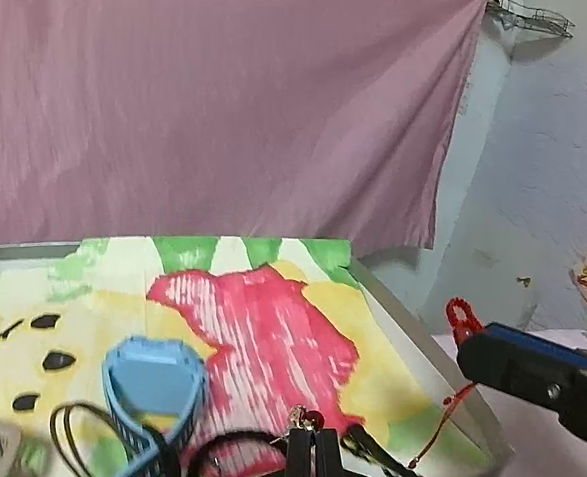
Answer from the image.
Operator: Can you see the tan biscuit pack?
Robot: no
Operator: Distance of the point at (540, 373) relative to the point at (159, 119)? Measure in centimeters. Digits only.
Robot: 88.3
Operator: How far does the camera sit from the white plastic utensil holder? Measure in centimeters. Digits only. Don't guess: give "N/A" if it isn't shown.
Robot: N/A
Operator: Find a pink curtain. Give the pixel, then the depth in centimeters. Don't guess: give "N/A" if it isn't shown.
Robot: (160, 78), 81.3 centimeters
